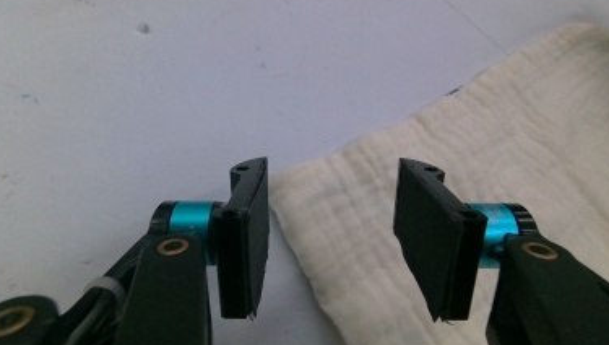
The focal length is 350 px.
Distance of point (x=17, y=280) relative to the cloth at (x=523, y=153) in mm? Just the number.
220
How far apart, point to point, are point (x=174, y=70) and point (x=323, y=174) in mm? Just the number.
82
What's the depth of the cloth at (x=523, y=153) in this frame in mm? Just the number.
184
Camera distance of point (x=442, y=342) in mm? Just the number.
125
